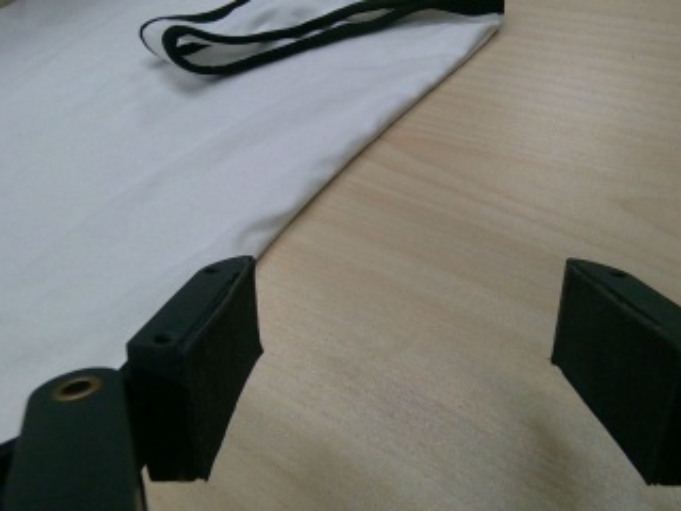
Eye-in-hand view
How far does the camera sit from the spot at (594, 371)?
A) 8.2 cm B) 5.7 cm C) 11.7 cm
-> A)
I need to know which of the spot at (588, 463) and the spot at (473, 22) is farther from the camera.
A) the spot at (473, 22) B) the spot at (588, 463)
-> A)
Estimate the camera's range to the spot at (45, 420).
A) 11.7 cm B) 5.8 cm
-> B)
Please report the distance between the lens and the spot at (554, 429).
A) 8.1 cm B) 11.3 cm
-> B)
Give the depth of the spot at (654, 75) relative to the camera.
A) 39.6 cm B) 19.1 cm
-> B)
